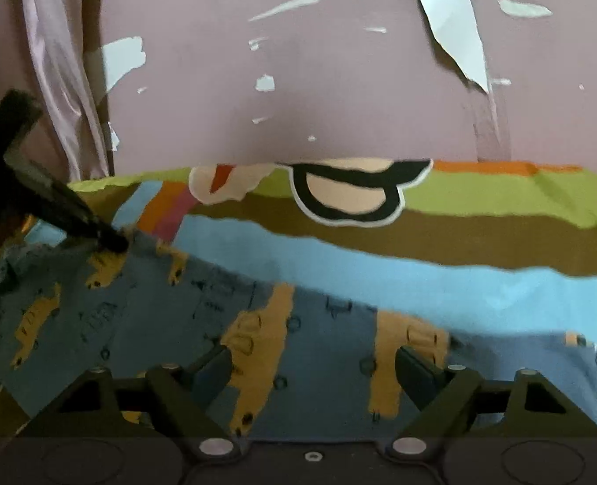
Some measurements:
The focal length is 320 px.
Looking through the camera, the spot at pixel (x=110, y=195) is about 40.7 centimeters away.
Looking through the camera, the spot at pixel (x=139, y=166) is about 54.7 centimeters away.
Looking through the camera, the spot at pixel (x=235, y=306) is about 21.3 centimeters away.
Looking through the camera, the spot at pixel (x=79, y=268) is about 27.3 centimeters away.
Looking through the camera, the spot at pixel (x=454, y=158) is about 36.9 centimeters away.
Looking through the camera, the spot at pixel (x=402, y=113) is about 36.4 centimeters away.
